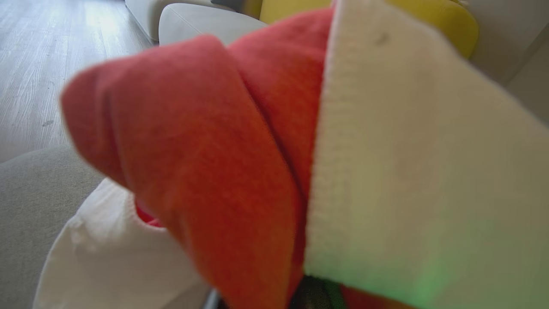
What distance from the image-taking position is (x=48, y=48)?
1092 millimetres

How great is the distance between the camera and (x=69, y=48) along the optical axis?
3.770 feet

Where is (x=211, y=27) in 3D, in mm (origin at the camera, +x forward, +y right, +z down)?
(785, -231, -474)

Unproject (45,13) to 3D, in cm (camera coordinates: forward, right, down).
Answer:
(148.9, -172.0, -107.1)

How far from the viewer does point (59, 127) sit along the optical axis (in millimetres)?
691

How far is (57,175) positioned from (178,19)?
2.488 feet

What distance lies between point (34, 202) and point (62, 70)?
2.659 feet

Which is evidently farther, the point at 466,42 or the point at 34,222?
the point at 466,42

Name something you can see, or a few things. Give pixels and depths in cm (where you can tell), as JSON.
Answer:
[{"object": "seat", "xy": [34, 206], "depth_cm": 48.7}, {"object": "red-and-white garment", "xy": [192, 150]}, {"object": "yellow cushion", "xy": [450, 22], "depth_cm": 61.1}]

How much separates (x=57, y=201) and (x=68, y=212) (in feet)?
0.159

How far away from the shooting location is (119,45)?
1.315m

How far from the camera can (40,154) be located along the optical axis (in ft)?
1.961

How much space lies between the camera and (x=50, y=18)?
1429mm

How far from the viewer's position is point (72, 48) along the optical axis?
1.148 m

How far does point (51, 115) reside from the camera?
2.383 ft

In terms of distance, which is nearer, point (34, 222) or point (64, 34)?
point (34, 222)

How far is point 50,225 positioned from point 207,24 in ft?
2.617
